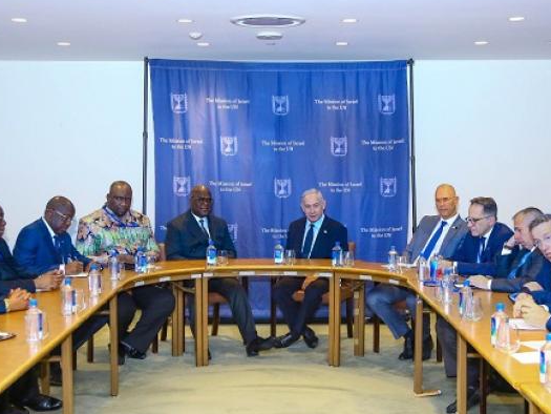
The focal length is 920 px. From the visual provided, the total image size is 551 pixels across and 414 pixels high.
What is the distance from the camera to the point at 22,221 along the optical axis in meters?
9.12

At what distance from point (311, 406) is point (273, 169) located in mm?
3545

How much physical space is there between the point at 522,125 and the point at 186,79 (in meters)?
3.35

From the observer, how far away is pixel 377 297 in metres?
7.38

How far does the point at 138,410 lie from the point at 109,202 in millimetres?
2430

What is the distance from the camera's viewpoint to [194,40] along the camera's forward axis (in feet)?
25.5

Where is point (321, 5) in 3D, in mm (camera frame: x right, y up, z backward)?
(311, 1352, -6184)

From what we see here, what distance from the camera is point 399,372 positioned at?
271 inches

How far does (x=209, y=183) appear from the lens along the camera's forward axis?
29.5ft

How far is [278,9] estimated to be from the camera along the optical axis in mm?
6330

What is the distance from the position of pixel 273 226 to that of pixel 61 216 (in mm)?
2561

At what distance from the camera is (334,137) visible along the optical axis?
9.02 meters

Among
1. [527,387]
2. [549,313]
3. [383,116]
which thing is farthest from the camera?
[383,116]

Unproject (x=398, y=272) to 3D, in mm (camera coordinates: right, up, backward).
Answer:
(951, -508, -7088)

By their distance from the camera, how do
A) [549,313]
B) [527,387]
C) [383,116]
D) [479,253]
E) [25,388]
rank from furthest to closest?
[383,116]
[479,253]
[25,388]
[549,313]
[527,387]

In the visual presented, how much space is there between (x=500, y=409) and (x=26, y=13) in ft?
13.6

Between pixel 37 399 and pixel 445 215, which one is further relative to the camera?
pixel 445 215

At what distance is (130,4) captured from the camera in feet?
20.1

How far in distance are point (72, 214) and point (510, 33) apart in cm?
374

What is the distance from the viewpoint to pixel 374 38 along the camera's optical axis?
7.68 m

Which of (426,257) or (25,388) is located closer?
(25,388)

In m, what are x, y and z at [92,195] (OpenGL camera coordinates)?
(-1.81, 0.11, -9.15)
